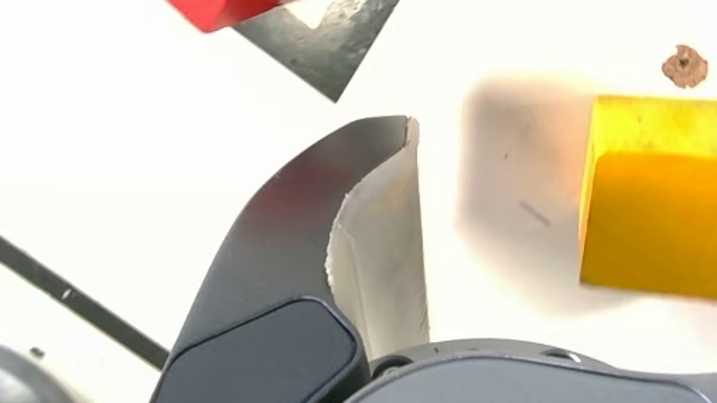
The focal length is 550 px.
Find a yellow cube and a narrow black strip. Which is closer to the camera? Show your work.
Yellow cube: pixel (682, 176), depth ≈ 12.6 cm
Narrow black strip: pixel (44, 279), depth ≈ 27.5 cm
Depths: 12.6 < 27.5
Answer: yellow cube
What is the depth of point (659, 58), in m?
0.154
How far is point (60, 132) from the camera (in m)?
0.228
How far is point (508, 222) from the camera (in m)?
0.190
